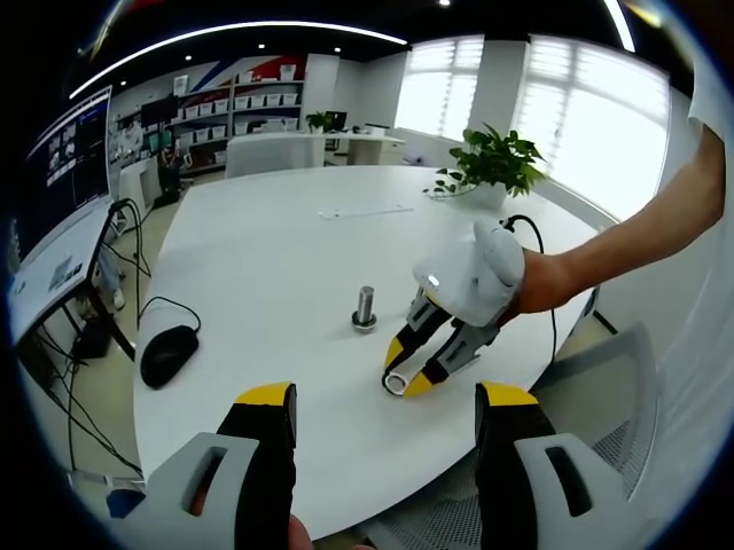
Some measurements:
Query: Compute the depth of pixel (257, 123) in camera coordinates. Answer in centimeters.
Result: 364.9 cm
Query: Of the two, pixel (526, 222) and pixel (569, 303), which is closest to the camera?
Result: Pixel (569, 303)
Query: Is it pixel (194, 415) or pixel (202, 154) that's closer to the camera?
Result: Pixel (194, 415)
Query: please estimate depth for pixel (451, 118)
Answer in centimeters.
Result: 288.6 cm
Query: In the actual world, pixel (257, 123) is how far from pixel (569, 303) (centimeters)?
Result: 536.8 cm
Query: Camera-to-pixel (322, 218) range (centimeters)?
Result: 62.4 cm
